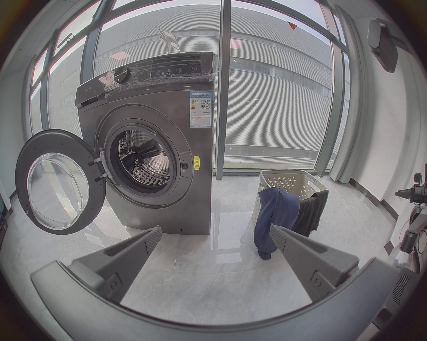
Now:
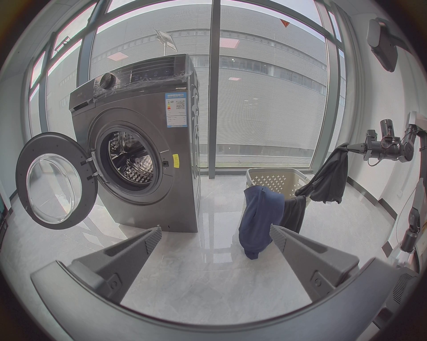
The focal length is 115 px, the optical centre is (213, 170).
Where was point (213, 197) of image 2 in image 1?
[222, 198]
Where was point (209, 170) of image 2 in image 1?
[217, 171]
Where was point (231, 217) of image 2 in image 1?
[242, 218]
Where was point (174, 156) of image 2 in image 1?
[195, 157]
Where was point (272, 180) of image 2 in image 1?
[282, 182]
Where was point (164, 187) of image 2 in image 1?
[181, 190]
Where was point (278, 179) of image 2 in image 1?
[289, 180]
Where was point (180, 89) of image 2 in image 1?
[206, 88]
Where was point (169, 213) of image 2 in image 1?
[183, 216]
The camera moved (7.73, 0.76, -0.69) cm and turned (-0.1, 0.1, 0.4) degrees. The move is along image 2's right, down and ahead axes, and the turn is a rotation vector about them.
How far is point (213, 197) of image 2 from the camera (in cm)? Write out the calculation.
Match in image 1: (222, 198)
Lens distortion: small
Without the rotation = (222, 198) rotated by (0.1, -0.1, -0.4) degrees = (222, 198)
Disparity in x = 222 − 213 = 9 px, too small to triangulate
Estimated depth ≈ 97.3 cm
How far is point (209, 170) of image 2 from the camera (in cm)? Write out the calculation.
Match in image 1: (217, 171)
Lens distortion: small
Without the rotation = (217, 171) rotated by (0.1, -0.1, -0.4) degrees = (217, 171)
Disparity in x = 217 − 209 = 8 px, too small to triangulate
Estimated depth ≈ 118.2 cm
